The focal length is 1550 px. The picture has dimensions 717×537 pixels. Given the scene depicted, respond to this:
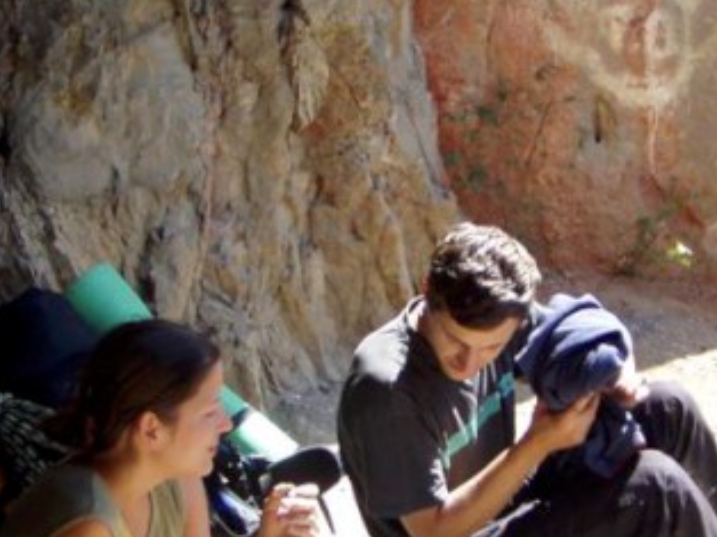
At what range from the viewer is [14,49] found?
462 cm

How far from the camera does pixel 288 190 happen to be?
616 cm

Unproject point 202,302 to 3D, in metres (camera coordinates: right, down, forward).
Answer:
(-0.56, 0.12, 5.56)

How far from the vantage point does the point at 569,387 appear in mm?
3228

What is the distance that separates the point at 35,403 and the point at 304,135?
2.89 metres

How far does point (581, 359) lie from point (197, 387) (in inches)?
39.7

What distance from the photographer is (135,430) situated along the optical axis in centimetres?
254

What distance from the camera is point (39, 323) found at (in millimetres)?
3821

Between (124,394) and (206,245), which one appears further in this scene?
(206,245)

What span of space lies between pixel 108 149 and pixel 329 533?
59.9 inches

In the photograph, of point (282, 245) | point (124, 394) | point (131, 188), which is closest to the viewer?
point (124, 394)

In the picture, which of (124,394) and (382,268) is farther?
(382,268)

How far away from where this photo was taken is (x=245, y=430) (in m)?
4.27

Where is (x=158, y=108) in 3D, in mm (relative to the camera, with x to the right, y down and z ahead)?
(-664, -531, 5206)

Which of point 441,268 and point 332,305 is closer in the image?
point 441,268

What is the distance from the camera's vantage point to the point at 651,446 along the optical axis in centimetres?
361

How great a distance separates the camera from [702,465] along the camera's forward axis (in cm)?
367

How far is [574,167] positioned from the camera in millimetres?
7634

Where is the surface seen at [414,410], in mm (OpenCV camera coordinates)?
(116, 294, 3200)

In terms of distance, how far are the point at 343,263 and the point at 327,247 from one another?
0.33ft

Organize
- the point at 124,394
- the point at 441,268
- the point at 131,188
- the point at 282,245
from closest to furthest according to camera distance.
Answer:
the point at 124,394, the point at 441,268, the point at 131,188, the point at 282,245

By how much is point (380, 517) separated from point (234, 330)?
7.72 feet

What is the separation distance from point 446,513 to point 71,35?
88.1 inches
